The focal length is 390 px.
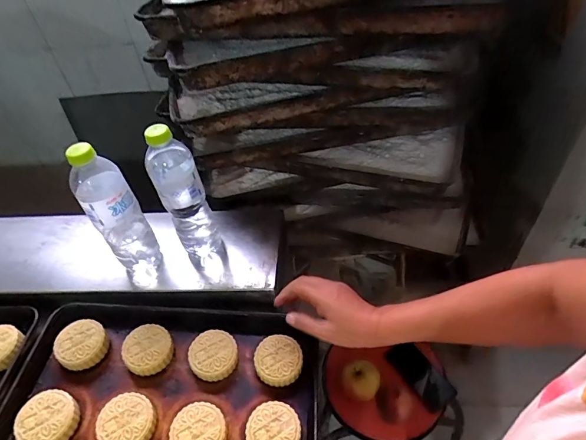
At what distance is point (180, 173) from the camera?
0.53m

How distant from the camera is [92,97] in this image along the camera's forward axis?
1207 mm

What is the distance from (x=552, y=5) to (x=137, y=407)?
3.266 ft

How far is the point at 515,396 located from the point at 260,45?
1336mm

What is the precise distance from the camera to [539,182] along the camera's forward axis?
84.6 cm

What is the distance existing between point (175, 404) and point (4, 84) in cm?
115.4

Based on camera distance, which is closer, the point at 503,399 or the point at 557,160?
the point at 557,160

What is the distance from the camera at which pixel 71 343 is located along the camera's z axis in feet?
1.80

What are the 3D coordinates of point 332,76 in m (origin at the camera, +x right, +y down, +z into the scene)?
(0.066, -0.238, 0.657)

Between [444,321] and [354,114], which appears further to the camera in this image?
[354,114]

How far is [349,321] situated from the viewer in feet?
1.59

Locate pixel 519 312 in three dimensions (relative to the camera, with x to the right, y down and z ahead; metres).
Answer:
(0.236, 0.096, 0.410)

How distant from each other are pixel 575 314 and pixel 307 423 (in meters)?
0.32

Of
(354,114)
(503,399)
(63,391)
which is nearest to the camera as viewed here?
(63,391)

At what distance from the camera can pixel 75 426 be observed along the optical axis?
1.638 ft

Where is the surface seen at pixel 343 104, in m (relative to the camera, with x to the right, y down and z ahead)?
(0.090, -0.207, 0.703)

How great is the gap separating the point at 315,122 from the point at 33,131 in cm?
105.2

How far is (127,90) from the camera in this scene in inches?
46.88

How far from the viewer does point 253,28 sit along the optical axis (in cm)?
58.8

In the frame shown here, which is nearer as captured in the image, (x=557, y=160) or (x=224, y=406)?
(x=224, y=406)

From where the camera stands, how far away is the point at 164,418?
511 millimetres

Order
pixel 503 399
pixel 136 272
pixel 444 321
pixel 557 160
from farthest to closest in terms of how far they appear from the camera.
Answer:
pixel 503 399, pixel 557 160, pixel 136 272, pixel 444 321

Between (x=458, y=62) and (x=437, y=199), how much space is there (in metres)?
0.26
